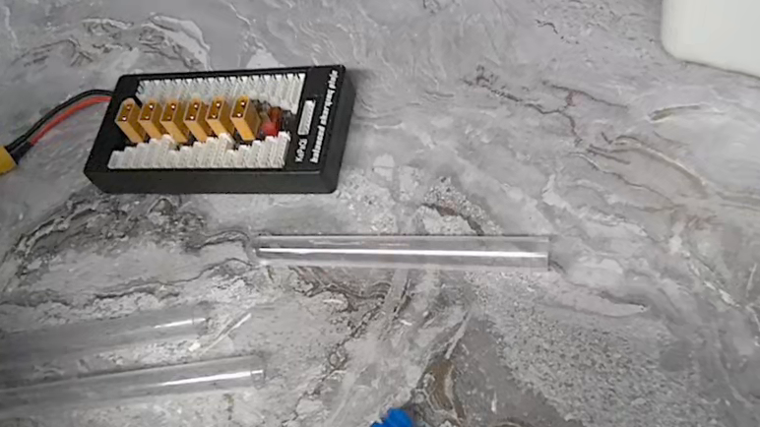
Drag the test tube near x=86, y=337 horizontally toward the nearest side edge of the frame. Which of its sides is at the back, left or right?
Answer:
right
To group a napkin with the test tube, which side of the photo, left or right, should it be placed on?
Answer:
left
